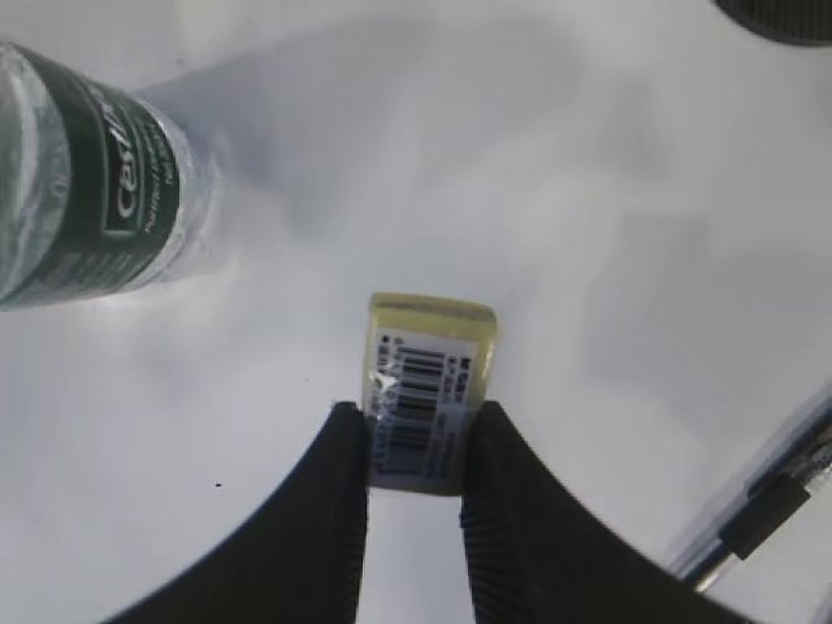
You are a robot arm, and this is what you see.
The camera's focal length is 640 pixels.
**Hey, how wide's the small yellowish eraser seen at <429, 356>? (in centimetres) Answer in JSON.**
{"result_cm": 2.0}

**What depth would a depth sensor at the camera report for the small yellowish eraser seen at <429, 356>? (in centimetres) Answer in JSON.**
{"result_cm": 10.5}

